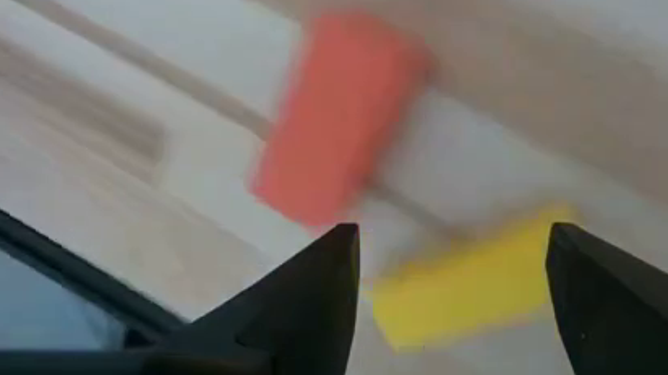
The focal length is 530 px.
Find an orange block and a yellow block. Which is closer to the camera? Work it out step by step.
Orange block: at (357, 75), depth ≈ 14.1 cm
Yellow block: at (472, 289), depth ≈ 17.8 cm
Depths: 14.1 < 17.8
Answer: orange block
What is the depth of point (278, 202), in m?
0.158
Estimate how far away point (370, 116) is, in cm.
14.5
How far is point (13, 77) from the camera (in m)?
0.196
